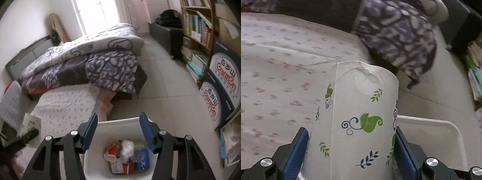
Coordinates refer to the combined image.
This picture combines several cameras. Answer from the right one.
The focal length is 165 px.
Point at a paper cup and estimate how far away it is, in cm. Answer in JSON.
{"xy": [353, 142], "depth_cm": 8.8}
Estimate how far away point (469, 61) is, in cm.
94.5
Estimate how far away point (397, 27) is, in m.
0.441
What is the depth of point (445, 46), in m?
1.130
